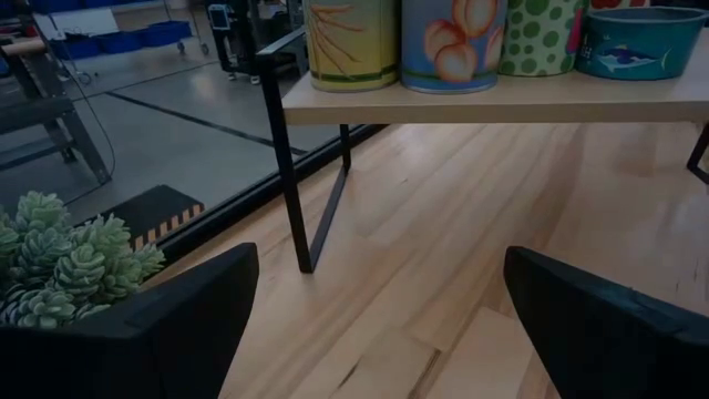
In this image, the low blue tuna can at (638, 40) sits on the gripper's right.
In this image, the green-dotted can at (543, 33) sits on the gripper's right.
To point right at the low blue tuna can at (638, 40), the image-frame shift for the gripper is up.
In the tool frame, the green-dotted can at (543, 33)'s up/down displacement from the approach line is 0.08 m up.
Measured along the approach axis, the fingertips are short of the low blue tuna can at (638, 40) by 0.14 m.
